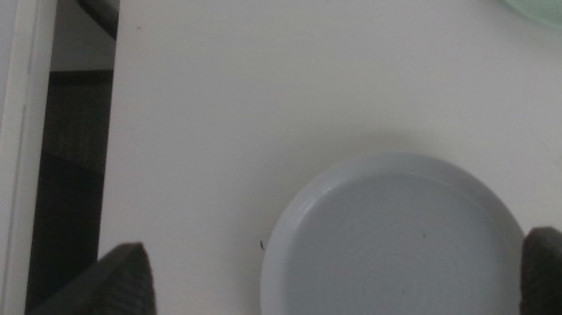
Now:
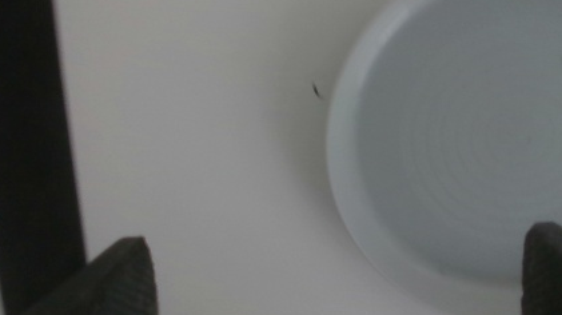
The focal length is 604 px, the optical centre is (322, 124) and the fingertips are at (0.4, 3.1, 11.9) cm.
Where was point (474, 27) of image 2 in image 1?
[363, 205]
